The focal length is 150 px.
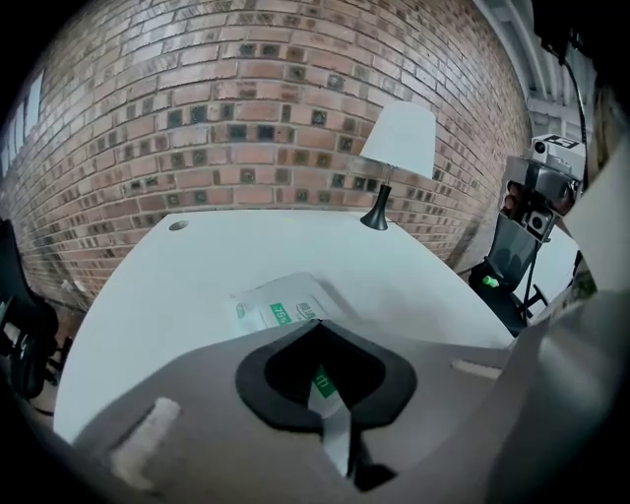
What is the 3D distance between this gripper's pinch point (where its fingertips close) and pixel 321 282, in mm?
136

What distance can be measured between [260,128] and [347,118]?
25.6cm

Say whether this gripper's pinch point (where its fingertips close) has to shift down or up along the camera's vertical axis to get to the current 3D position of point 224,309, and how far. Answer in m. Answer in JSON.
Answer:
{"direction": "down", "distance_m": 0.029}

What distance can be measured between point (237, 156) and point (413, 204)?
0.732m

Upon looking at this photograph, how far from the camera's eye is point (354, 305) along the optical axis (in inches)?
8.50

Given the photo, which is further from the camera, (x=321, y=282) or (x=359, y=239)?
(x=359, y=239)

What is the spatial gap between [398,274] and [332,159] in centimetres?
38.0

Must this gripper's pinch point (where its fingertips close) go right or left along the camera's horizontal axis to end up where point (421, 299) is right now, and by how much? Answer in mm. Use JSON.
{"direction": "right", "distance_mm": 189}

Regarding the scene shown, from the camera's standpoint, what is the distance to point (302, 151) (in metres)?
0.386

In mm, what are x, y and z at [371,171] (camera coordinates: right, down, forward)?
(195, -278, 476)

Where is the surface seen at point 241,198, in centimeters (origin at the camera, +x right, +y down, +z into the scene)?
(-23.2, -15.9, 41.8)

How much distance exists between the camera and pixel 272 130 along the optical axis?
0.331 meters

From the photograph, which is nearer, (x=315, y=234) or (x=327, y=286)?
(x=327, y=286)

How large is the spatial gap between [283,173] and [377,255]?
350 millimetres

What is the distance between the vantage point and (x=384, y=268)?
11.79 inches

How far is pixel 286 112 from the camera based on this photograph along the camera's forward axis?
0.312m

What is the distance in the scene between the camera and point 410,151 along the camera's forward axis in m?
0.282

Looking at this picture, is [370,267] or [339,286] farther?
[370,267]

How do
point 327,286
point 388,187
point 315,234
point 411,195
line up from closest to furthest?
1. point 327,286
2. point 315,234
3. point 388,187
4. point 411,195

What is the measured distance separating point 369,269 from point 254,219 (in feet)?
1.081

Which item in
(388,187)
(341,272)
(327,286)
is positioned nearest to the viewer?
(327,286)

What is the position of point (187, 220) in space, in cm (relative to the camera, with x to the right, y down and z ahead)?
(-37.1, -8.3, 34.5)

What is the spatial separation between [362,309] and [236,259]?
0.237m

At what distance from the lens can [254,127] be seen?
0.314m

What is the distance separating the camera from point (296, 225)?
398 mm

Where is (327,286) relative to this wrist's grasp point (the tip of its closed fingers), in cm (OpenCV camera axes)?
(1.0, 0.8, 13.0)

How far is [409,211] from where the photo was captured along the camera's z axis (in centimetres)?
63.3
